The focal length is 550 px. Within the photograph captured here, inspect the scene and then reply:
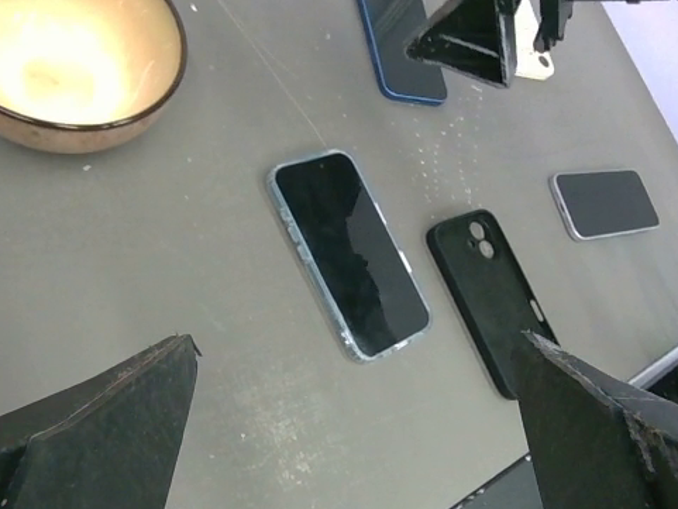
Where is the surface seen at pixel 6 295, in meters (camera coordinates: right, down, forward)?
(-0.175, 0.021, 0.289)

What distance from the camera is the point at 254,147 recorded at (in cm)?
39.5

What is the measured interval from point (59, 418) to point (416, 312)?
0.33 metres

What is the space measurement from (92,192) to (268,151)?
124 millimetres

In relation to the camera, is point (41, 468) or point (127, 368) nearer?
point (41, 468)

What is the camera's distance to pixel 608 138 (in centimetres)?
62.6

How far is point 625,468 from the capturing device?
8.5 cm

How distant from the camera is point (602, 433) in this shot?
9.3 centimetres

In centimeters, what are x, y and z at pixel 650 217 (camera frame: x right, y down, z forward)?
(34.1, -4.0, 59.4)

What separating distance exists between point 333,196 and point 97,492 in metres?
0.32

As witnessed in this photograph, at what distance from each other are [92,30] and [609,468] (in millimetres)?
358

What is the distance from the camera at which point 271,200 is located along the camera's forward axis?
1.265 feet

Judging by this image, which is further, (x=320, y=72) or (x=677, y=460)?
(x=320, y=72)

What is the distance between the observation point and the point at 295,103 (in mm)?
427

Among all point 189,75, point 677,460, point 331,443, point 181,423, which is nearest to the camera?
point 677,460

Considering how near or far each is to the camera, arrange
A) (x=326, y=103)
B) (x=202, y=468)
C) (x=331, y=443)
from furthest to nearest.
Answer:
(x=326, y=103) → (x=331, y=443) → (x=202, y=468)

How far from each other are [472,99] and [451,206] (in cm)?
13.1

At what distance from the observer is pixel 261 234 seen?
372 mm

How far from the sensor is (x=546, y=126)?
575mm

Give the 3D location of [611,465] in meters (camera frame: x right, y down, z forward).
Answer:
(0.046, 0.035, 0.090)

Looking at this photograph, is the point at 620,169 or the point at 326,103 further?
the point at 620,169

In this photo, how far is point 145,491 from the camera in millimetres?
114

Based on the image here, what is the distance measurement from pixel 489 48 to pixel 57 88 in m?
0.26
